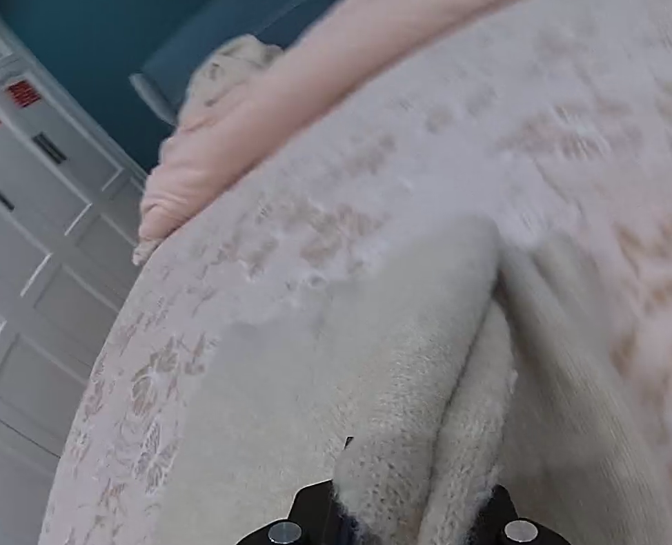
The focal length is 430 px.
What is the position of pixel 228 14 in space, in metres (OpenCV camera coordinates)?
(-0.498, -1.123, 1.571)

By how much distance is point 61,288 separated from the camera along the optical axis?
147.4cm

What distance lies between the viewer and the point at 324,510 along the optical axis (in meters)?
0.08

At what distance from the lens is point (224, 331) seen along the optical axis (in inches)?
19.00

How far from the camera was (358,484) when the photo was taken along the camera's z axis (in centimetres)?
8.6

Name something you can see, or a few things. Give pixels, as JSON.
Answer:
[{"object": "cream knit", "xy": [420, 421]}]

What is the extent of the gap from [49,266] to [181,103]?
90.4 centimetres

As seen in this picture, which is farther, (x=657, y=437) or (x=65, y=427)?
(x=65, y=427)

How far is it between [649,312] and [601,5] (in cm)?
68.8

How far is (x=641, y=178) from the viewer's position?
0.24 m

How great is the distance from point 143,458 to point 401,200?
39.5 cm

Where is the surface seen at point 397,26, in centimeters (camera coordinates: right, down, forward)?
(12.5, -61.5, 92.9)

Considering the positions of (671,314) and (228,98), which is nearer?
(671,314)

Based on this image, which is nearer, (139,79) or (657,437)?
(657,437)

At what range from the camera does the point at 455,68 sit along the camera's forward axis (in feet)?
2.18

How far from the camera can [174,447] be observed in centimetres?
38.3

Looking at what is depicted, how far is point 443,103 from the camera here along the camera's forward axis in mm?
567
